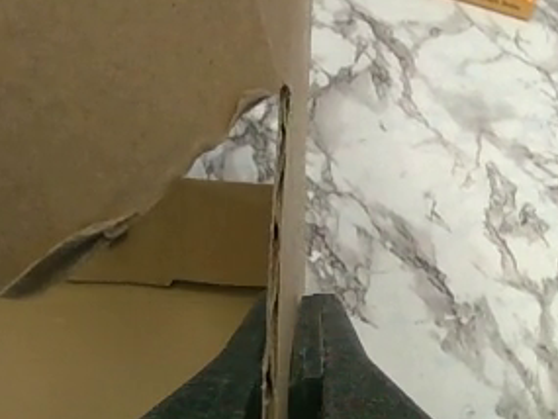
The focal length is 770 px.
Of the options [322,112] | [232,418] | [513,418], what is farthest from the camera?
[322,112]

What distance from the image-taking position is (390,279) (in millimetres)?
456

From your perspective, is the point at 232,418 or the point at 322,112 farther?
the point at 322,112

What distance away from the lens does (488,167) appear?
20.66 inches

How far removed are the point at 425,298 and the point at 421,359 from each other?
0.134ft

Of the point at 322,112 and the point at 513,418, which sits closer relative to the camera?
the point at 513,418

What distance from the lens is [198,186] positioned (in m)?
0.398

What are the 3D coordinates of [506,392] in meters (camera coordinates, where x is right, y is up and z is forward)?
(0.124, -0.100, 0.412)

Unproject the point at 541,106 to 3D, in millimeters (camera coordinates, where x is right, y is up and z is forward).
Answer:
(199, 78, 571)

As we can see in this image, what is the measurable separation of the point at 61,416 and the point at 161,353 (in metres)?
0.056

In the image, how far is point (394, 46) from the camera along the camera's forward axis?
60.5 cm

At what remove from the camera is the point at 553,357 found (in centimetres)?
42.8

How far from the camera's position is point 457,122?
0.551 m

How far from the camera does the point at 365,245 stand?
1.545 feet

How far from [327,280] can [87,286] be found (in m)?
0.135

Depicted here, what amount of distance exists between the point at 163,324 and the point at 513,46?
1.249 feet

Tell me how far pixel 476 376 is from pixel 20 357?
0.239 metres

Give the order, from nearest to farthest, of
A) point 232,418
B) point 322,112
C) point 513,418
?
1. point 232,418
2. point 513,418
3. point 322,112

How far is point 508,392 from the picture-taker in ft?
1.352

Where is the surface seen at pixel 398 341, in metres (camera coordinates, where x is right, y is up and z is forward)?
(0.067, -0.074, 0.428)

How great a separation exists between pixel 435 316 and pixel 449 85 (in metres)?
0.212

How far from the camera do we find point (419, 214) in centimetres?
49.1
